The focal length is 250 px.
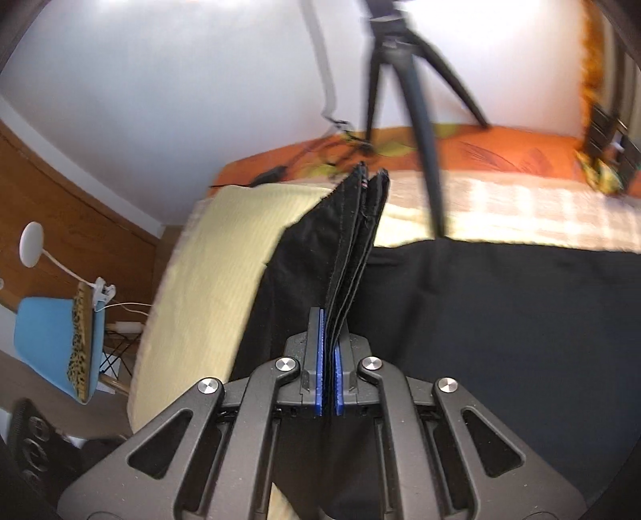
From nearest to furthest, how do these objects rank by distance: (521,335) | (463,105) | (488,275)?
(521,335) → (488,275) → (463,105)

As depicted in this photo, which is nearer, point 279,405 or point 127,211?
point 279,405

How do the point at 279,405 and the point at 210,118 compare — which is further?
the point at 210,118

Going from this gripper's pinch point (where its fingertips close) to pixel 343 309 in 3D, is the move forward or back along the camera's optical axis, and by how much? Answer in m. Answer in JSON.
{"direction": "back", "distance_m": 0.026}

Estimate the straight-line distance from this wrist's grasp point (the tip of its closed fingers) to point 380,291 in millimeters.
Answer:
70

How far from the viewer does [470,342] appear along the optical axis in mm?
134

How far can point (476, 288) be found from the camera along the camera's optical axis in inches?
5.75

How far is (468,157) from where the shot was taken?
0.210 metres

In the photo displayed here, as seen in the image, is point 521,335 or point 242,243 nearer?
point 521,335

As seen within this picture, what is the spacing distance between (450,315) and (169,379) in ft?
1.202

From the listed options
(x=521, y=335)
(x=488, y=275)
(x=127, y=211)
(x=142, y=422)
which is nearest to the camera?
(x=521, y=335)

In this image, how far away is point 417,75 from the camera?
0.404 feet

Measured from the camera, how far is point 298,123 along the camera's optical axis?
33.0 cm

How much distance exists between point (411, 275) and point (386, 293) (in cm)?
2.3

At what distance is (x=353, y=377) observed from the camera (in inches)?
3.00

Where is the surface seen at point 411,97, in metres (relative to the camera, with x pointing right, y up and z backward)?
(0.060, 0.104, -0.133)

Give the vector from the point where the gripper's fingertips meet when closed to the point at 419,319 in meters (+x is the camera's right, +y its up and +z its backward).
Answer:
(0.067, -0.009, -0.029)

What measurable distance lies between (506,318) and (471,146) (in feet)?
0.609

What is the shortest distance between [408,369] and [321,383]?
0.101m

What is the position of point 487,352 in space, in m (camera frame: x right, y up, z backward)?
(0.108, -0.064, -0.125)

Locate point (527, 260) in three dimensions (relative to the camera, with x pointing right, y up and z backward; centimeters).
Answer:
(14.4, -0.5, -12.9)

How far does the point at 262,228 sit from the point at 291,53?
0.221m

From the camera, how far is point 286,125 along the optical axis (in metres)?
0.340

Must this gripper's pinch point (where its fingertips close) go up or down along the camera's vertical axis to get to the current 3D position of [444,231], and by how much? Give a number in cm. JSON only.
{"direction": "up", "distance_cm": 5.4}

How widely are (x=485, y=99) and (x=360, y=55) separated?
14.3 centimetres

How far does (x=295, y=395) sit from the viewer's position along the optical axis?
6.9 cm

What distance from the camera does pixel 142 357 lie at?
1.159 feet
